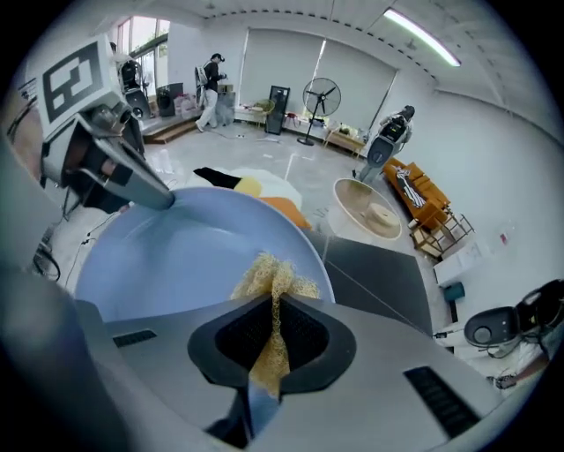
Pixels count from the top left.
Seen from the camera, the spot at (196, 113) lies further off than the spot at (192, 217) by about 2.11 meters.
Seen from the camera, the spot at (197, 116) lies further off than the spot at (223, 169) by about 1.15 meters.
Seen from the camera, the spot at (341, 137) lies further off than the spot at (206, 139) by about 0.41 meters.
As the crow flies, the spot at (206, 139) to the spot at (197, 116) is 1.23 meters.
The spot at (242, 112) lies at roughly 2.54 meters from the camera.
